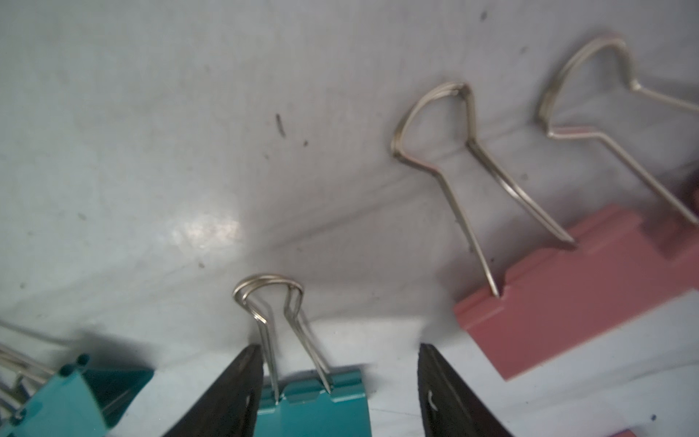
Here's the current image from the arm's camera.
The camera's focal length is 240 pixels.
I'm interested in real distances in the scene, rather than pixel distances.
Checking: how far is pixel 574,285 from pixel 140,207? 11.3 centimetres.
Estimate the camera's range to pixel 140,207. 6.1 centimetres.
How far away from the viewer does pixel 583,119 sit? 5.7 centimetres.
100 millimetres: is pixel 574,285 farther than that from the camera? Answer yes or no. No.
